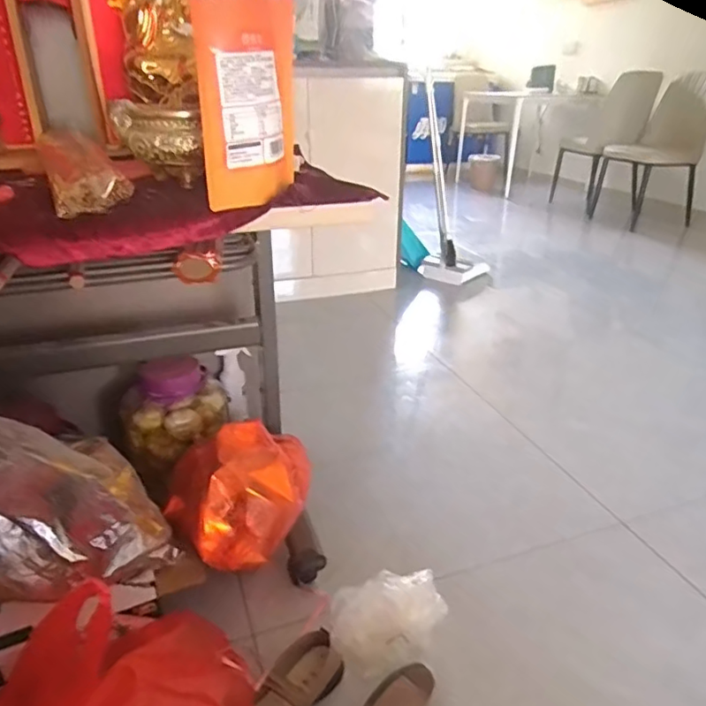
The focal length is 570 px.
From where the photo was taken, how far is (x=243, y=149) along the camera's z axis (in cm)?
63.1

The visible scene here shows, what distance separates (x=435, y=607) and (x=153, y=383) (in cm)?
64.4

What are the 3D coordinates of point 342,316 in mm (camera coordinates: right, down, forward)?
(-45, -150, 2363)

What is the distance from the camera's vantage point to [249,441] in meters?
1.02

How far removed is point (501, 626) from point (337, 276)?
1.60 meters

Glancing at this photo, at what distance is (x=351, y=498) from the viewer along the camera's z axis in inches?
60.45

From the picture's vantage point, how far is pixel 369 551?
1447mm

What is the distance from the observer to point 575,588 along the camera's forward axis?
0.99 m

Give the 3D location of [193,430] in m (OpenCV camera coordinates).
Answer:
(-0.308, 0.150, 1.097)

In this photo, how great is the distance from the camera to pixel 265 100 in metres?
0.63

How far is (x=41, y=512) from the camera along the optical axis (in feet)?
2.12

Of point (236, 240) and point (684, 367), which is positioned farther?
point (684, 367)

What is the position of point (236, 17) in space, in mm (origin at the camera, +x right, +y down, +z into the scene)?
(-116, -333, 570)

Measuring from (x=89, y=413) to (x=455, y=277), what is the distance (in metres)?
1.71

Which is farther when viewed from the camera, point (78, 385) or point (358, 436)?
point (358, 436)

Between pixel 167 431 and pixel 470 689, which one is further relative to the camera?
pixel 167 431

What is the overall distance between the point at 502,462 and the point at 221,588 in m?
0.76

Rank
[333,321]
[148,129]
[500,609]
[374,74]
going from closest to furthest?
1. [148,129]
2. [500,609]
3. [374,74]
4. [333,321]

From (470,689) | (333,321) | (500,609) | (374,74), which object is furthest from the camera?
(333,321)

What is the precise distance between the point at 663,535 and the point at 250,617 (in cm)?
86.4

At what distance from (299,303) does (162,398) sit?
50.38 inches

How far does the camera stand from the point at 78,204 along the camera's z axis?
0.62 metres

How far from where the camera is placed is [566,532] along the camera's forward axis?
1.22 m
